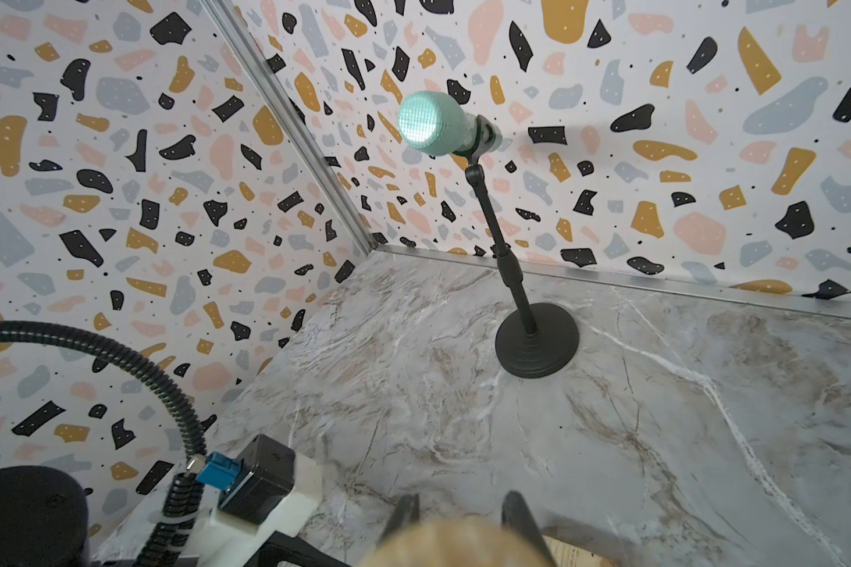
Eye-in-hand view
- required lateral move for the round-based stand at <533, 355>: right
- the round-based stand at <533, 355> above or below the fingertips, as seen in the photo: above
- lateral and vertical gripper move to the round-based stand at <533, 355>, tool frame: 3.6 in to the right; 8.3 in down
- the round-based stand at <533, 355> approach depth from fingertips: 14.2 in
